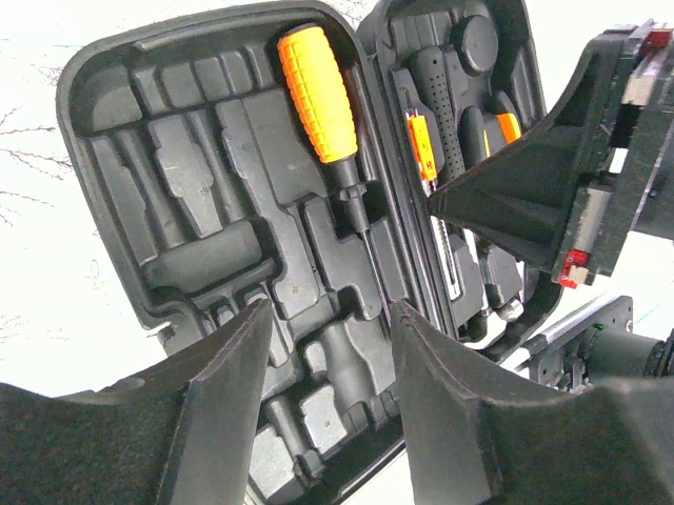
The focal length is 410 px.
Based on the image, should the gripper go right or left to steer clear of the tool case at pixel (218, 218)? Right.
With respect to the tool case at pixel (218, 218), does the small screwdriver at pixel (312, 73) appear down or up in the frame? Up.
